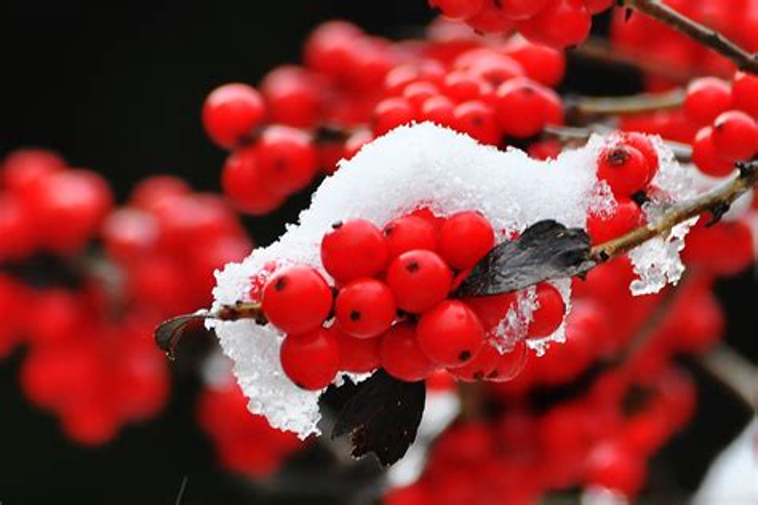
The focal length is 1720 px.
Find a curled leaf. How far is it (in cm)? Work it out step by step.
Pixel: (531, 259)
Endpoints: (458, 290), (589, 238)
Size in pixels = √((589 − 458)² + (290 − 238)²) = 141 px
Actual size ≈ 1.6 cm
Depth = focal length × actual size ÷ size in pixels = 1720 × 1.6 ÷ 141 = 19.5 cm
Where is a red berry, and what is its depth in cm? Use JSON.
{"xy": [296, 299], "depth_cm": 19.3}
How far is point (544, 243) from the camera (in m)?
0.199
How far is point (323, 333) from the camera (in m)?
0.200
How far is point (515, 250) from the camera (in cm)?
19.9
